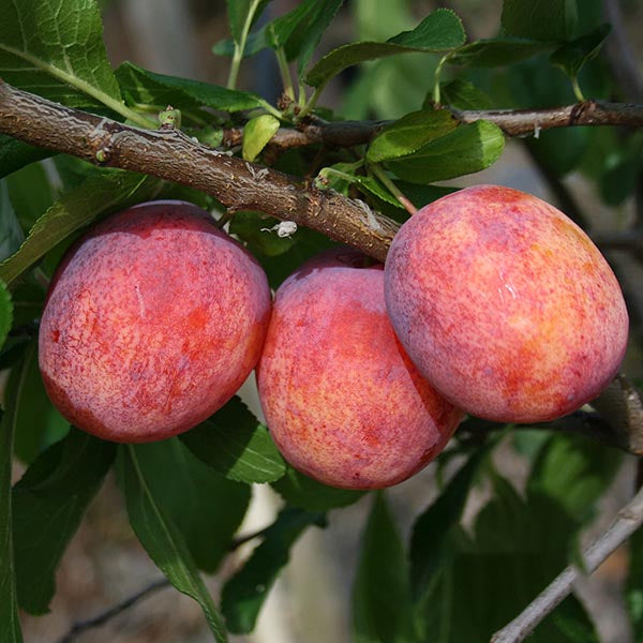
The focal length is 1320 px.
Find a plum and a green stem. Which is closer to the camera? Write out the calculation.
Plum: pixel (505, 305), depth ~ 24.3 cm
Green stem: pixel (392, 188), depth ~ 27.4 cm
Depths: 24.3 < 27.4
Closer: plum
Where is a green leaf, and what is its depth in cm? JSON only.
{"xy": [164, 537], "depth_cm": 28.5}
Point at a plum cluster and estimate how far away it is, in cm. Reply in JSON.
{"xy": [335, 331], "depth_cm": 26.7}
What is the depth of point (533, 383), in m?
0.245
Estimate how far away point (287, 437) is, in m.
0.272
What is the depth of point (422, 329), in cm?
25.0
